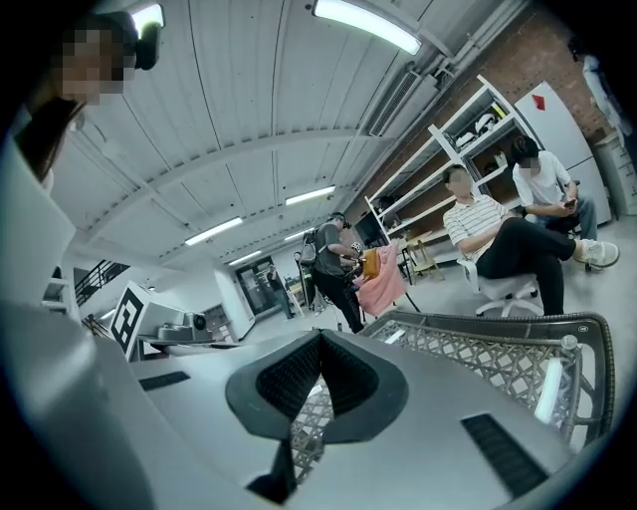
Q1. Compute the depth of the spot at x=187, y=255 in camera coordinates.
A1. about 3.5 m

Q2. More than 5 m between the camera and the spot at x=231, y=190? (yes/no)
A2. no

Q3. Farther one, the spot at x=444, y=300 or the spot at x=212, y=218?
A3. the spot at x=212, y=218

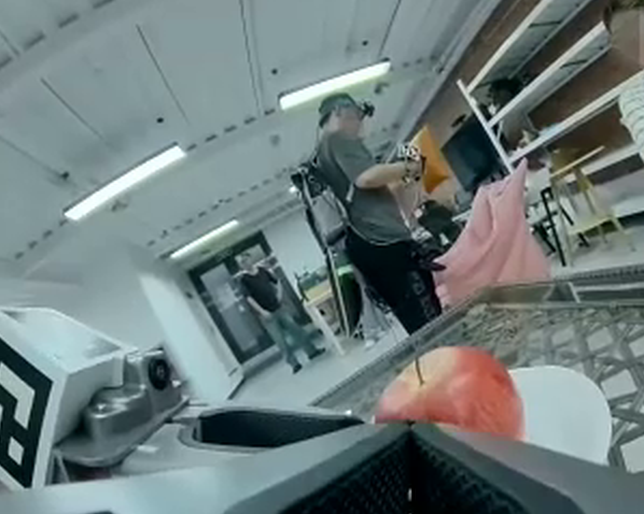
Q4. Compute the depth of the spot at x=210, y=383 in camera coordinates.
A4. about 4.8 m

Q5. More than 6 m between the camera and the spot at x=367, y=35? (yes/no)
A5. no

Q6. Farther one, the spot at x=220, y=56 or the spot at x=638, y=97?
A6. the spot at x=220, y=56

